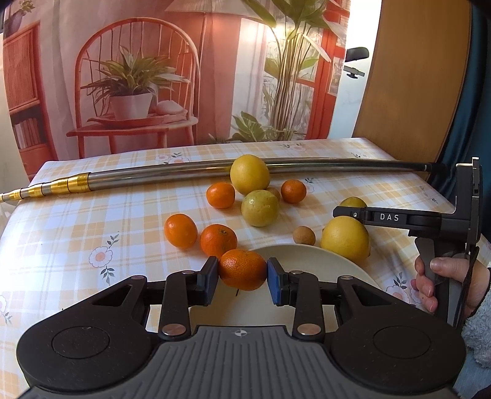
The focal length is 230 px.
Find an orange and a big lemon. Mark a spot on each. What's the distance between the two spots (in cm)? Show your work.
Orange: at (242, 269), depth ≈ 13.5 cm
Big lemon: at (260, 208), depth ≈ 27.4 cm
Offset across the image ≈ 4.2 cm
Depth offset = 27.4 - 13.5 = 13.9 cm
Total distance = √(offset across the image² + depth offset²) = √(4.2² + 13.9²) = 14.5 cm
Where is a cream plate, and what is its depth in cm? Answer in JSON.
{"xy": [253, 308], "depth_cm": 20.0}
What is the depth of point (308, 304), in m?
0.07
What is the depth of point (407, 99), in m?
0.51
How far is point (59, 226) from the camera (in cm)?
25.0
